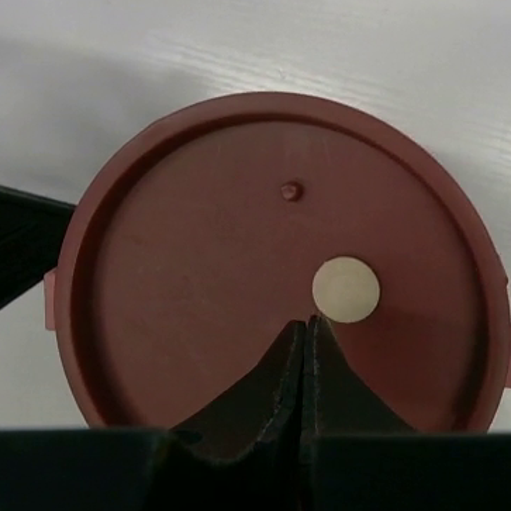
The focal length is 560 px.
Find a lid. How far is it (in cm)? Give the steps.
Location: (202, 237)
Endpoints: (61, 257), (500, 264)
Size in pixels = sqrt((500 - 61)^2 + (264 - 257)^2) = 439 px
Actual size ≈ 13.1 cm
Depth = focal length * actual size / size in pixels = 560 * 13.1 / 439 = 16.7 cm
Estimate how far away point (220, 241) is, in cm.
16.4
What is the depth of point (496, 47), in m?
0.298
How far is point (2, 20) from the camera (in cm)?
33.6
